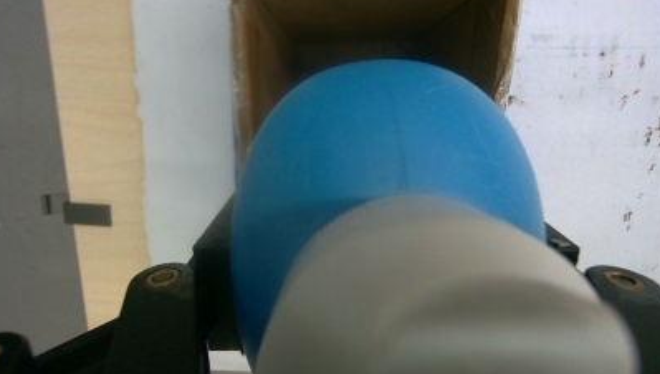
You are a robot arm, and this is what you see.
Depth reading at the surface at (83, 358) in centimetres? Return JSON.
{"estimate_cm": 7.6}
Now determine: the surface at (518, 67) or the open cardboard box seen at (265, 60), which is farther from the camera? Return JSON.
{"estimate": "surface at (518, 67)"}
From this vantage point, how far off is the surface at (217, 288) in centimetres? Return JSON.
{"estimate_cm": 9.1}
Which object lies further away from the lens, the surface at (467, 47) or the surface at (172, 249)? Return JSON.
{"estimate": "surface at (172, 249)"}
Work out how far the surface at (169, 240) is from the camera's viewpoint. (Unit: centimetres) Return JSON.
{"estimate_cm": 32.8}
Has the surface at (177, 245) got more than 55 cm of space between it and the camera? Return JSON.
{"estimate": false}
